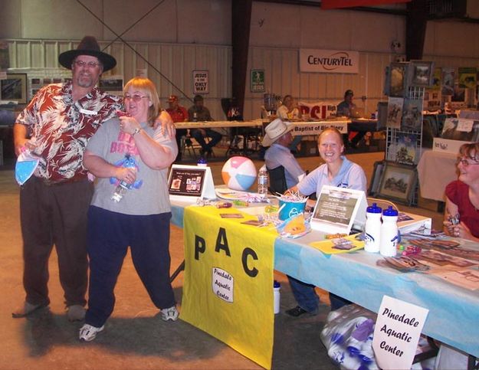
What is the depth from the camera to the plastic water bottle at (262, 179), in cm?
412.5
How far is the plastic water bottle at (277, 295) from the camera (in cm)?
378.1
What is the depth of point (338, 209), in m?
3.064
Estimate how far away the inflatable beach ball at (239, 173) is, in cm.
424.6
